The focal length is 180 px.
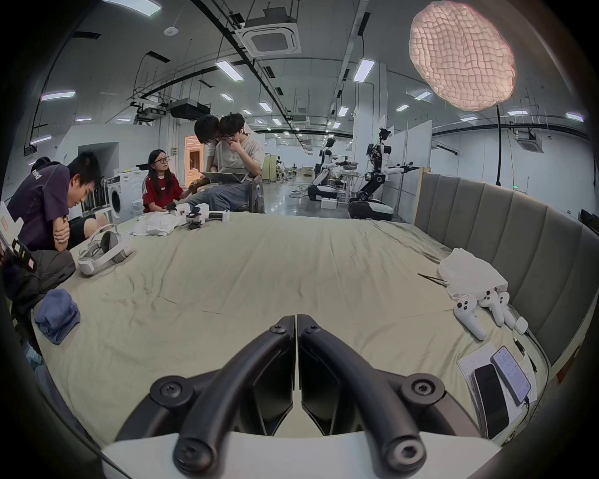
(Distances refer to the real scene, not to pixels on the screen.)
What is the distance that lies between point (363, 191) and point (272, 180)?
4974 millimetres

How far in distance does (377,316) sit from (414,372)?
0.485 ft

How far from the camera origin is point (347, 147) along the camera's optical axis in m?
6.082

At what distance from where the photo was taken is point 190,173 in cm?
607.8

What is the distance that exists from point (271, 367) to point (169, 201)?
6.300ft

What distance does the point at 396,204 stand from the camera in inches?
127.65

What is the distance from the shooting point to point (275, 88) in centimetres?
534.9

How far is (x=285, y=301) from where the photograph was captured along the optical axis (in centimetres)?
37.4

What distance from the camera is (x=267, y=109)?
20.024 feet

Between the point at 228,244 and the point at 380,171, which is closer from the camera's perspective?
the point at 228,244

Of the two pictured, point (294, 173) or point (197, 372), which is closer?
point (197, 372)

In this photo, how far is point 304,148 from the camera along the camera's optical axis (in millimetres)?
6479

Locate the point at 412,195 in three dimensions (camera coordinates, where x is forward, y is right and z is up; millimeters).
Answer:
(2562, 1917, 748)

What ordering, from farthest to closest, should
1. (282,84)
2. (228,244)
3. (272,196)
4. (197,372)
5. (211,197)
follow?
(282,84), (272,196), (211,197), (228,244), (197,372)

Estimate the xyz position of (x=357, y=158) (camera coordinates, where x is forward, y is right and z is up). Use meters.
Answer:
(5.184, 1.877, 2.658)

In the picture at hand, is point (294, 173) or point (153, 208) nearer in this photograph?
point (153, 208)

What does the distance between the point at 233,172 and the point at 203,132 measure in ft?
1.534

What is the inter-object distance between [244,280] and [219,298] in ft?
0.280

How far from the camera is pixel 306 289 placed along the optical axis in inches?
16.53

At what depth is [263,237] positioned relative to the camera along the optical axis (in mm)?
702

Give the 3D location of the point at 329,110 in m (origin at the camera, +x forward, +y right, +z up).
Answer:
(6.079, 1.231, 5.433)

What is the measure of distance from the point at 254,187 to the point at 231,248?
0.992 metres

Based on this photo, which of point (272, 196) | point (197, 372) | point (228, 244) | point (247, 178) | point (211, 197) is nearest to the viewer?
point (197, 372)
